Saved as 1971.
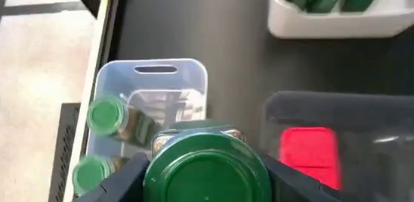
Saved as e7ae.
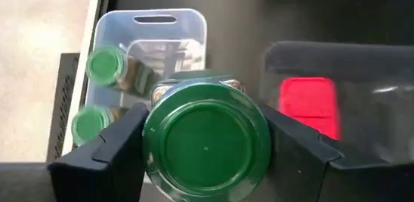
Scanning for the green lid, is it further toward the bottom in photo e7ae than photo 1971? No.
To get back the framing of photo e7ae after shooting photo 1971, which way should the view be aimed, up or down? Down.
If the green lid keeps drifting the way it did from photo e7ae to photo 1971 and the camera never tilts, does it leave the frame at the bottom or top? Bottom.
